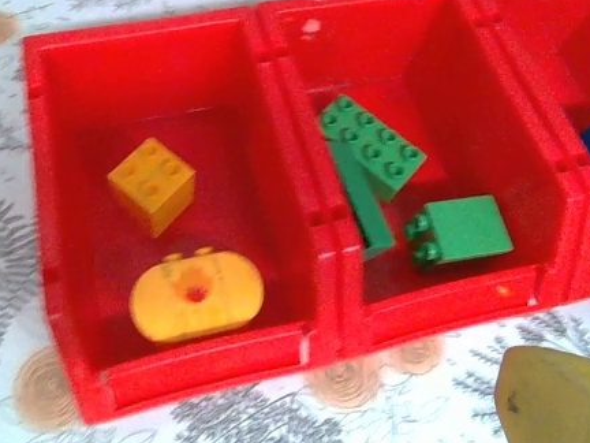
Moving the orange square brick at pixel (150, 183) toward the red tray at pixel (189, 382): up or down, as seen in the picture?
down

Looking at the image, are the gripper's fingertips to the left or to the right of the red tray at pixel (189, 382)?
right

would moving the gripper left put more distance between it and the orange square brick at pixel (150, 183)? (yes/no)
no

